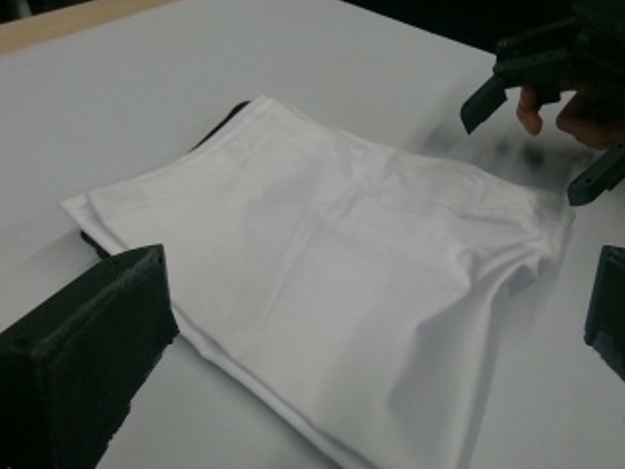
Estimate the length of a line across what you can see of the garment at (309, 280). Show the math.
Real size ≈ 24.4 cm
Opposite edges: (77, 198), (493, 346)
Size in the image = √((493 - 77)² + (346 - 198)²) = 442 px
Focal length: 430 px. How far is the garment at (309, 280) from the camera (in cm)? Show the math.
Depth = focal length · real size / size in the image = 430 · 24.4 / 442 = 23.7 cm
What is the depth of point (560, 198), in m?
0.32
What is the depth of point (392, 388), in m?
0.21
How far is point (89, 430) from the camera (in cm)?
6.4
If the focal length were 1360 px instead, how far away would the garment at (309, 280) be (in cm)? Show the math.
Depth = focal length · real size / size in the image = 1360 · 24.4 / 442 = 75.1 cm
